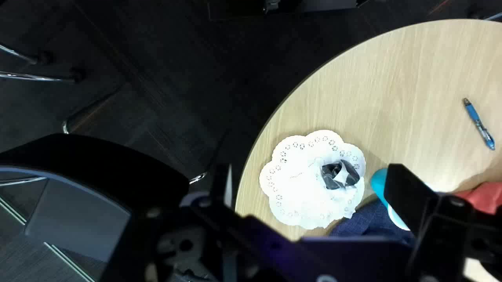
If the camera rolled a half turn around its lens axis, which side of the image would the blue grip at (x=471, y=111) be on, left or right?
Left
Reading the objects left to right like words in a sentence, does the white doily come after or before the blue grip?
Before
